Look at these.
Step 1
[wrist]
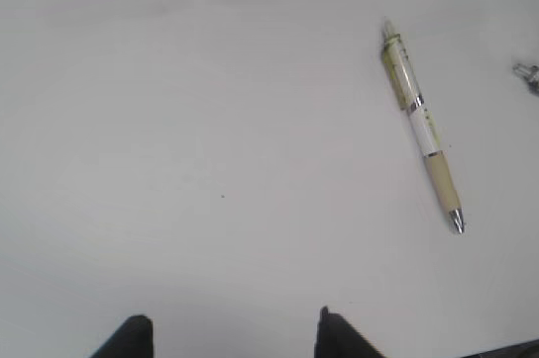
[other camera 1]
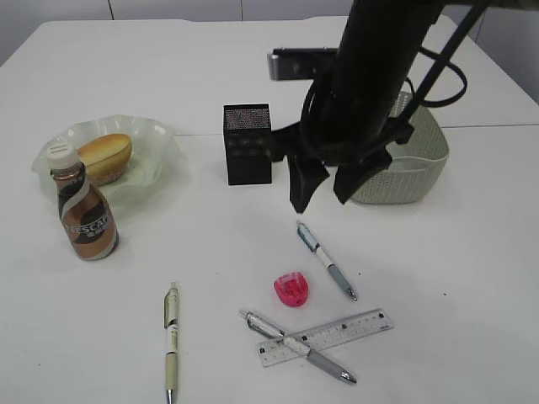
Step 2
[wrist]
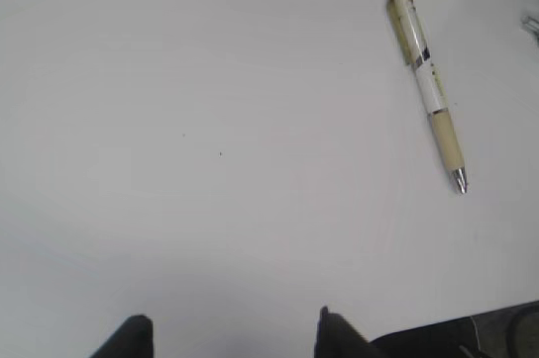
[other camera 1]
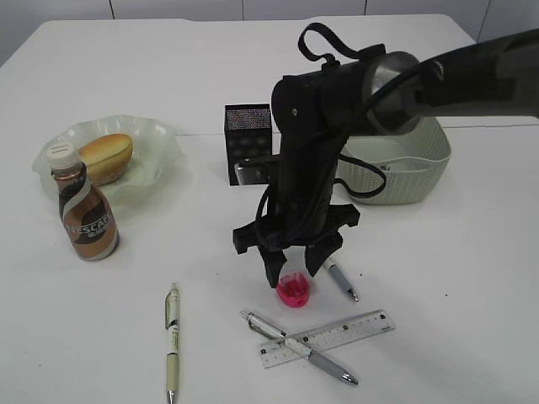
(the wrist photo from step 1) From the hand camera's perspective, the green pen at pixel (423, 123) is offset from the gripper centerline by 18 mm up.
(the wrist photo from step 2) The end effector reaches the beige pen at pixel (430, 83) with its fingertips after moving 125 mm right, 43 mm up and 220 mm forward.
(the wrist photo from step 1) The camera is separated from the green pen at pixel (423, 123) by 321 mm.
